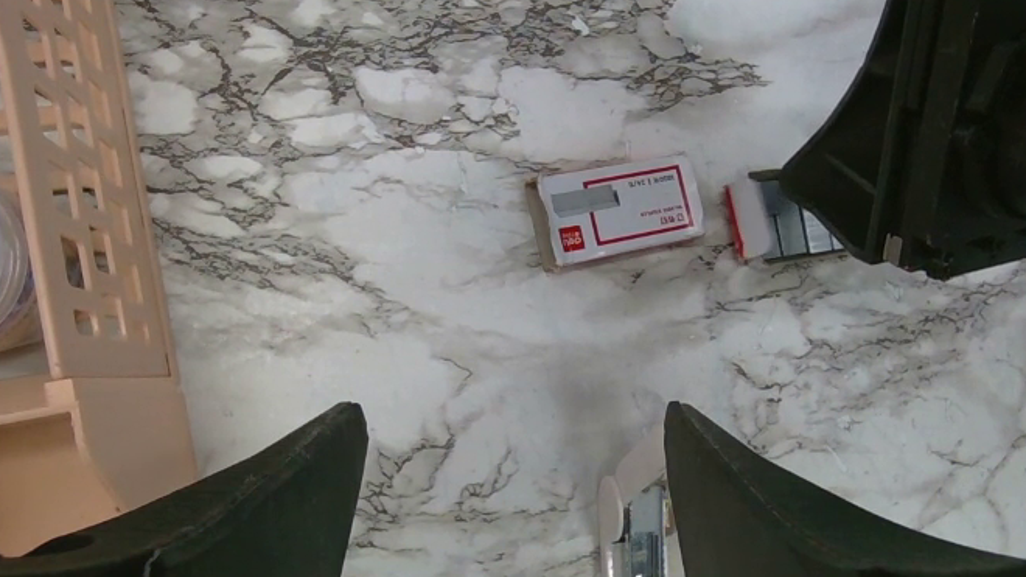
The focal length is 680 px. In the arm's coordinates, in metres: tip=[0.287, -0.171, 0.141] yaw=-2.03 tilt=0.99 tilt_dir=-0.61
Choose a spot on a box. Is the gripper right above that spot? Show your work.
Box: at (619, 209)
Spot straight below the gripper: (452, 410)
Error right in the image ≈ 0.064 m
Error up in the image ≈ 0.082 m
Image right, in the arm's axes = (cos(yaw), sin(yaw)) = (cos(-2.03), sin(-2.03)) = (-0.443, -0.896)
Image up, in the arm's axes = (-sin(yaw), cos(yaw)) = (0.896, -0.443)
Move = error right * image right + error up * image up = 0.064 * (-0.443, -0.896) + 0.082 * (0.896, -0.443) = (0.045, -0.094) m
New position = tip + move = (0.287, -0.171) + (0.045, -0.094) = (0.332, -0.265) m
Distance to move = sqrt(0.045^2 + (-0.094)^2) = 0.104 m
Lined up (within 0.02 m)? 0.104 >= 0.02, so no
